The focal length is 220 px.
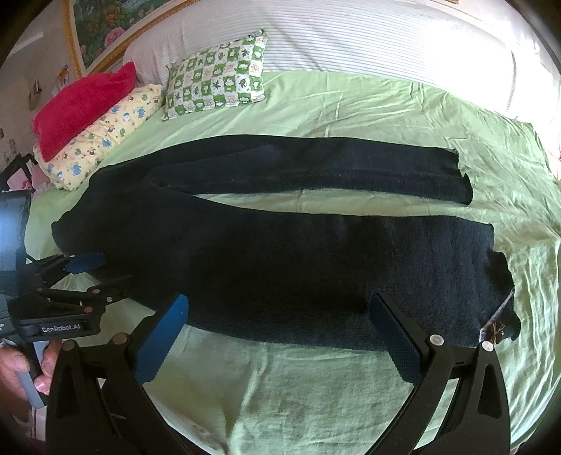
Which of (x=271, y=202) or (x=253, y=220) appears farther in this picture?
(x=271, y=202)

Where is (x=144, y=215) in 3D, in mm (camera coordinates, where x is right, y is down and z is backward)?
(-172, -18, -234)

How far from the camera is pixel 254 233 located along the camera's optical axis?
0.630ft

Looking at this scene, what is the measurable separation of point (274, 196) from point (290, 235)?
0.251ft

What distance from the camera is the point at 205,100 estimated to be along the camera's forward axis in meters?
0.493

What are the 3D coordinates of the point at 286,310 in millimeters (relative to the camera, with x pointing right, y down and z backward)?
(5, 54, -138)

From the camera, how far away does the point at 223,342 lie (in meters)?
0.141

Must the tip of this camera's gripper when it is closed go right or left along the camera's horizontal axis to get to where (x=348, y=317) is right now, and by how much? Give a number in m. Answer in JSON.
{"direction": "right", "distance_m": 0.042}

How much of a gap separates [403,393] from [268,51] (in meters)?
0.700

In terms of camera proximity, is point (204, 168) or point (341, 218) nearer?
point (341, 218)

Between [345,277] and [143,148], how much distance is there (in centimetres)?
54.5

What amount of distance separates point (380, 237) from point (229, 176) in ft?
0.663

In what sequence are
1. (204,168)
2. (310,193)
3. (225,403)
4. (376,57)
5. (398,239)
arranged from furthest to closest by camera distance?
(376,57)
(204,168)
(310,193)
(398,239)
(225,403)

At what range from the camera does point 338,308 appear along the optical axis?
0.127 m

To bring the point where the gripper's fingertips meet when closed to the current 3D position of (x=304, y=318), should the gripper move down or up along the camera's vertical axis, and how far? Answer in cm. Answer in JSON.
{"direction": "down", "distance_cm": 2.1}

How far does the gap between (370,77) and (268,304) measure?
1.916ft

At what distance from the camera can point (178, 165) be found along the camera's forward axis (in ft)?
0.974

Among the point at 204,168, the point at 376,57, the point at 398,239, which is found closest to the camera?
the point at 398,239

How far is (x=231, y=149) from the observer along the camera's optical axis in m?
0.308

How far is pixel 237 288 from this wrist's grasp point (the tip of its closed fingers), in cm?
4.6

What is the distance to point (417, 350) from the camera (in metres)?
0.060

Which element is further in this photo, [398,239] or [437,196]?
[437,196]

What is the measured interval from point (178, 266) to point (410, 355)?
0.630 ft

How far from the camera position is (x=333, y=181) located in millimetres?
223

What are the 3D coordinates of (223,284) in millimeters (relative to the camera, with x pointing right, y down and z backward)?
(-45, 44, -165)

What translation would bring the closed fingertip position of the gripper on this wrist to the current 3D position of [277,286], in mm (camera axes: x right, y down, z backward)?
(-2, 4, -22)

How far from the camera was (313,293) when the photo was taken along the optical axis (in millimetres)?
140
